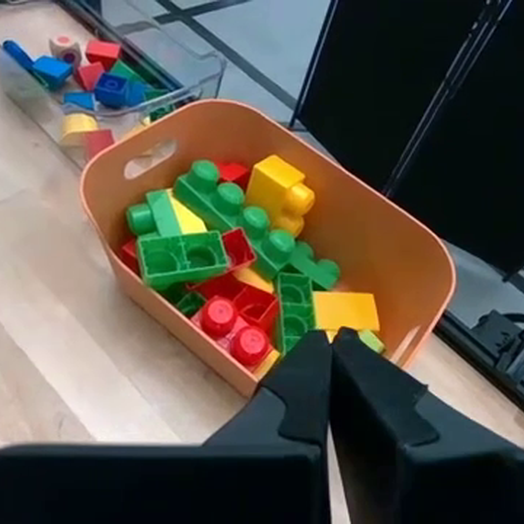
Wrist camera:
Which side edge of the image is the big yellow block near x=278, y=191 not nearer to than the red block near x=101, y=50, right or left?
left
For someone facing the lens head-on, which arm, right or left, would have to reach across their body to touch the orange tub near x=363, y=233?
right
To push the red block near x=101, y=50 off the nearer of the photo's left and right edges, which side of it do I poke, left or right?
right
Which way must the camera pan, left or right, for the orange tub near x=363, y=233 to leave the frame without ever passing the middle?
left
